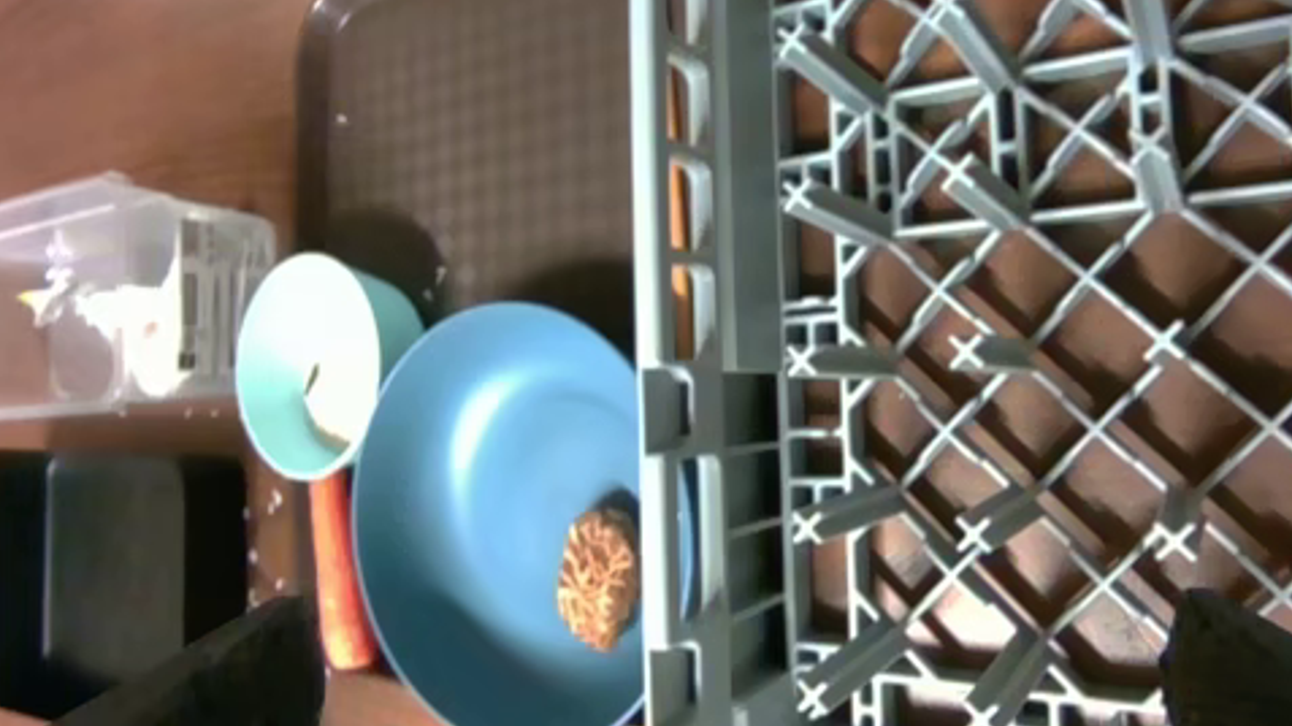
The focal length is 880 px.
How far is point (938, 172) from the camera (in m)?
0.35
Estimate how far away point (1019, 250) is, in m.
0.34
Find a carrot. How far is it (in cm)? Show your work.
Position in the image: (345, 635)
Endpoints: (321, 481), (353, 668)
Size in pixels = √((353 − 321)² + (668 − 481)²) = 190 px
True size ≈ 10.5 cm
Depth = focal length × true size / size in pixels = 880 × 10.5 / 190 = 48.6 cm
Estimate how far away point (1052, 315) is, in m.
0.32
